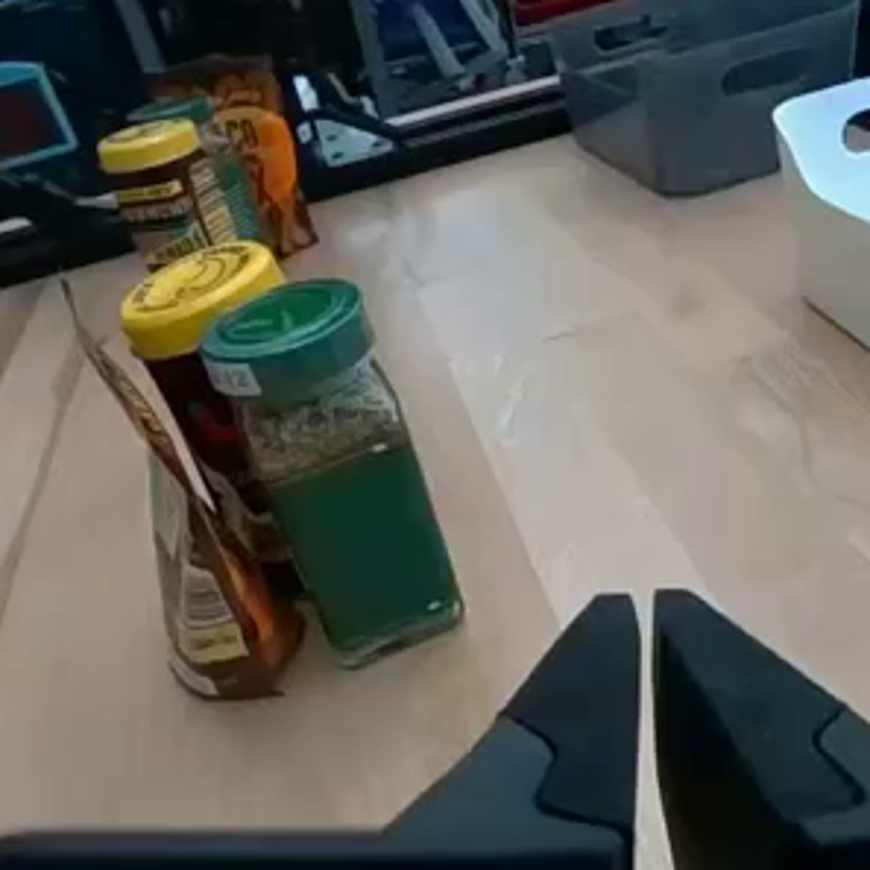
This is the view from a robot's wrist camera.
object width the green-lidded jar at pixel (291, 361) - 4.0 cm
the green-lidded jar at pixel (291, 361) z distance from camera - 23.5 cm
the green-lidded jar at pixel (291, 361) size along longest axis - 11.0 cm
